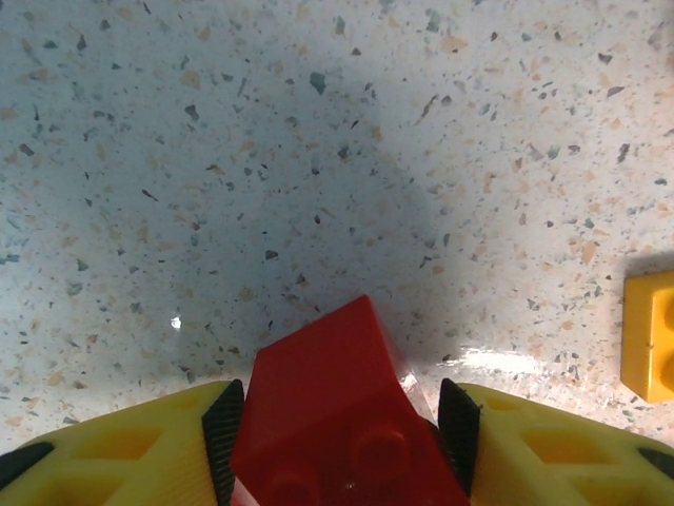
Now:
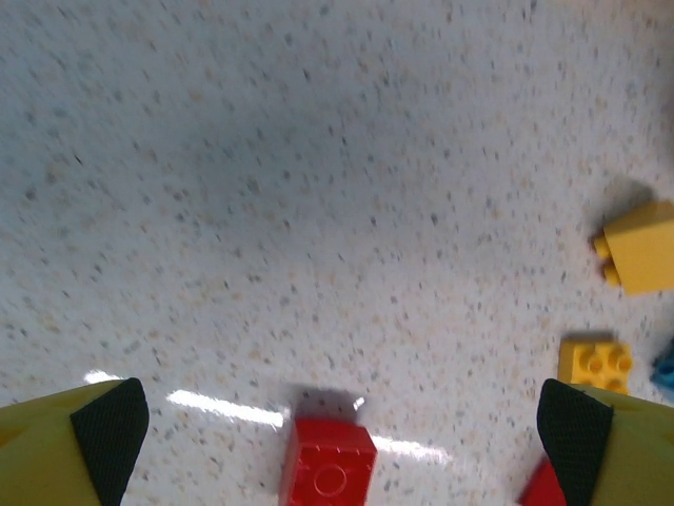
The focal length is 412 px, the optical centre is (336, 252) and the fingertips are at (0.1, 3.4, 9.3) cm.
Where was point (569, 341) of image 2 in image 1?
[641, 277]
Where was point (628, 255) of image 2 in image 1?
out of view
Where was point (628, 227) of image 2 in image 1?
out of view
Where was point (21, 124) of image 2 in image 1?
out of view
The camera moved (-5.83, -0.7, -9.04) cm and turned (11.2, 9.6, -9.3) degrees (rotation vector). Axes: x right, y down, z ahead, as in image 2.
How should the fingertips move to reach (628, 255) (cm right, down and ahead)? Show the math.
Match in image 1: out of view, so can't triangulate
Depth by eye ≈ 18.3 cm
Right of the camera = (x - centre x) * depth / focal length = (628 - 336) * 18.3 / 412 = 13.0 cm
Down from the camera = (y - centre y) * depth / focal length = (255 - 252) * 18.3 / 412 = 0.1 cm
From the fingertips = (right, down, depth) - fingertips = (13.0, 0.1, 18.3) - (0.1, 3.4, 9.3) = (12.9, -3.3, 9.0) cm
Between the fingers? no
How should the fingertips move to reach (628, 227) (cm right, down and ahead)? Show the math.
Match in image 1: out of view, so can't triangulate
Depth by eye ≈ 18.4 cm
Right of the camera ≈ 13.2 cm
Down from the camera ≈ -1.1 cm
From the fingertips = (right, down, depth) - fingertips = (13.2, -1.1, 18.4) - (0.1, 3.4, 9.3) = (13.1, -4.5, 9.1) cm
Between the fingers? no
